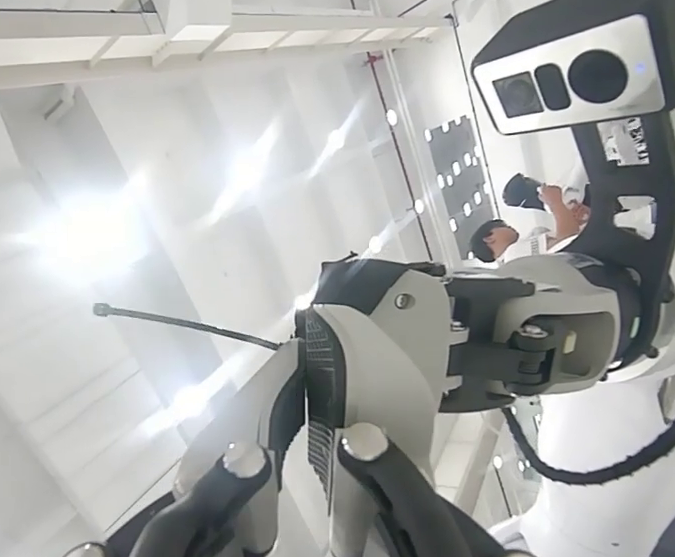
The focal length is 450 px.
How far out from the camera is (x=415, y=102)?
7.445m

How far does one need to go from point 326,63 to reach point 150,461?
18.732 feet

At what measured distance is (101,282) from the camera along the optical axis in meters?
4.394

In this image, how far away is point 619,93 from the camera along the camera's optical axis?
0.155m

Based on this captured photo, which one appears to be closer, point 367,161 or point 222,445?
point 222,445

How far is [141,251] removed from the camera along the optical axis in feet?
15.425

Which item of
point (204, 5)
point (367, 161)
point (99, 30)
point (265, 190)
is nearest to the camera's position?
point (99, 30)

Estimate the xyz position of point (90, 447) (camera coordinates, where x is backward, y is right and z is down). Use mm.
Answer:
(-4035, -2452, 1678)

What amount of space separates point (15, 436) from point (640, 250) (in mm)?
5004

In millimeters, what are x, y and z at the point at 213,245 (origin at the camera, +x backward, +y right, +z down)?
(-5038, -1423, -338)

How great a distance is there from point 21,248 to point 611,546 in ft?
15.915

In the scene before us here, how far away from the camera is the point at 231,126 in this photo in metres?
5.443

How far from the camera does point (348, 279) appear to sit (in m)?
0.136

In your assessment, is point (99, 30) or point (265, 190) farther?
point (265, 190)

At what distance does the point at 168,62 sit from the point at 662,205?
5.770 metres

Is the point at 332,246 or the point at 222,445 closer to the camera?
the point at 222,445

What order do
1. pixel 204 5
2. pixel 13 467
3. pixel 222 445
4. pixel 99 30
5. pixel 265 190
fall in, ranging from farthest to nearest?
pixel 265 190 > pixel 204 5 > pixel 99 30 > pixel 13 467 > pixel 222 445

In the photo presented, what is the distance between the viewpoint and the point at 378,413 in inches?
3.78

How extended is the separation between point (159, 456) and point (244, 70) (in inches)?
182.48

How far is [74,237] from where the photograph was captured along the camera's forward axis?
4.308m

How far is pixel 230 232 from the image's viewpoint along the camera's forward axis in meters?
5.203

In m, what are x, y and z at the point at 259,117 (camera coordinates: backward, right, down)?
(-5.739, -0.997, -1.941)

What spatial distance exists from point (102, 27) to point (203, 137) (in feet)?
4.360
